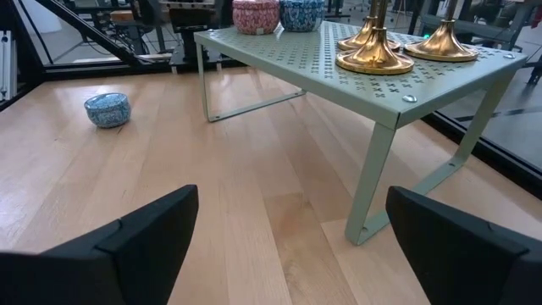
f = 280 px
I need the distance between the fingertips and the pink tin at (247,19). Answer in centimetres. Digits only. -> 31.2
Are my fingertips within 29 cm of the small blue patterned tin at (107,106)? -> No.
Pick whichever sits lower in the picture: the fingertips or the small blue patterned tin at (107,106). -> The fingertips.
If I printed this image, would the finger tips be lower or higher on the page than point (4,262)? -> Higher.
